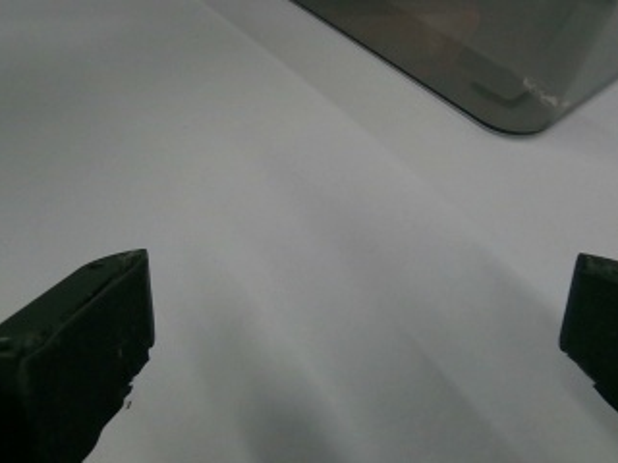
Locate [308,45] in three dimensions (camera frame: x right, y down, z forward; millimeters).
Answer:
(0, -100, 224)

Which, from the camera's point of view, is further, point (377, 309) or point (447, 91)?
point (447, 91)

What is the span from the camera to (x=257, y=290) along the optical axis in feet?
0.47

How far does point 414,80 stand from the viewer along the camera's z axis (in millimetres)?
204

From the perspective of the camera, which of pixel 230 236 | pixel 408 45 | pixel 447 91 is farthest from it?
pixel 408 45

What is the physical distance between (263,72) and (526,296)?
15.8 cm

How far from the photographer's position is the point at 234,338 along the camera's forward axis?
133 millimetres

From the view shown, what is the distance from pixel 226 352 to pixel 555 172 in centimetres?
14.4

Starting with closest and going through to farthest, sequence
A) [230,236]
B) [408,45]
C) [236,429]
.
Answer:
[236,429] < [230,236] < [408,45]

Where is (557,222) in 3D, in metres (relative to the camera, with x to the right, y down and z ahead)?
(0.092, -0.003, 0.154)

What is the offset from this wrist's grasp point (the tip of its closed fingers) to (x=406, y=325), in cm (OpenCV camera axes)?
(2.1, 2.3, 2.2)

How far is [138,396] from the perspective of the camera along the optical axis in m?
0.12

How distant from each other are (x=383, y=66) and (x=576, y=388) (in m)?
0.16

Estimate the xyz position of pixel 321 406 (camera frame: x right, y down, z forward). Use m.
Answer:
(0.004, 0.050, 0.121)

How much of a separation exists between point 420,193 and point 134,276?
11.8 cm

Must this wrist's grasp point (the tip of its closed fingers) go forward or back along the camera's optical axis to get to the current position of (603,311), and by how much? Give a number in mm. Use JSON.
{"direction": "back", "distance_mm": 32}

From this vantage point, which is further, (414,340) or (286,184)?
(286,184)

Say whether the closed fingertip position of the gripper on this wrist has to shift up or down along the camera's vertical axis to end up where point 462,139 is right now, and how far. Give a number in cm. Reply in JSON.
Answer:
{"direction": "up", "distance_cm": 4.6}

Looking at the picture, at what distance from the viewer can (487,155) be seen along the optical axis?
17.4 cm

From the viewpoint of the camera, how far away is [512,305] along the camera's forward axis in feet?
0.45

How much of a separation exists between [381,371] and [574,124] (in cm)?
14.3

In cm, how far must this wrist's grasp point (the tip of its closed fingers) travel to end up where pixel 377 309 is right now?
3.4

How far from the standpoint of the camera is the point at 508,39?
22.0cm

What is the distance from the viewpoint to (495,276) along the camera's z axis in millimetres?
142

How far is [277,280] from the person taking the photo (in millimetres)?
145

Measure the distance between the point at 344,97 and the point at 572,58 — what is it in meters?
0.12

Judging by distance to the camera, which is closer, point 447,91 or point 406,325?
point 406,325
